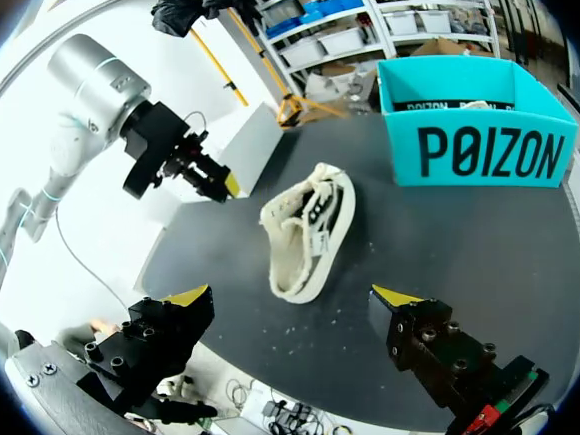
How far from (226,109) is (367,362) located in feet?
7.29

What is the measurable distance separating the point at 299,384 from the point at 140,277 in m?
1.16

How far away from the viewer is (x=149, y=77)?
1.17 meters

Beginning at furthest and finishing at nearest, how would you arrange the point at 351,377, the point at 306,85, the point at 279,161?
1. the point at 306,85
2. the point at 279,161
3. the point at 351,377

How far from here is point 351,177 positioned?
426 millimetres

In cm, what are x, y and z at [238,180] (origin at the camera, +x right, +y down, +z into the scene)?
(-13.4, -9.6, 53.3)

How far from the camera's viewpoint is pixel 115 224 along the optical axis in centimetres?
113.1

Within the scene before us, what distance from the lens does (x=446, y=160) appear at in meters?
0.26

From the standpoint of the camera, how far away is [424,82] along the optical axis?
363 millimetres

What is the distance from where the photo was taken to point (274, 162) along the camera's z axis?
0.60m

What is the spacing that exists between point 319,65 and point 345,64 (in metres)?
0.32

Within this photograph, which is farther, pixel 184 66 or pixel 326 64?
pixel 326 64

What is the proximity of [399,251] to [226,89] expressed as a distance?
221.6cm

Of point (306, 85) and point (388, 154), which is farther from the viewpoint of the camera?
point (306, 85)

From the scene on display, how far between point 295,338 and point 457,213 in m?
0.33

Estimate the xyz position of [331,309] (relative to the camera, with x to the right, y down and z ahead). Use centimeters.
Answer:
(6.2, 13.8, 29.2)

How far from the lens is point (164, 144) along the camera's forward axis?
0.21 meters

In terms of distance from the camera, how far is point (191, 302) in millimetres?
81

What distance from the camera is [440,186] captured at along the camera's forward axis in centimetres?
30.7

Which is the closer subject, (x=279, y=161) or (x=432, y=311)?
(x=432, y=311)

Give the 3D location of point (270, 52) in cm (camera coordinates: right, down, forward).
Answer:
(-22.0, -180.7, 179.6)

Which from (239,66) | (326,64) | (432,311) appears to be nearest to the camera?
(432,311)

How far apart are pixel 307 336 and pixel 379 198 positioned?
0.874ft
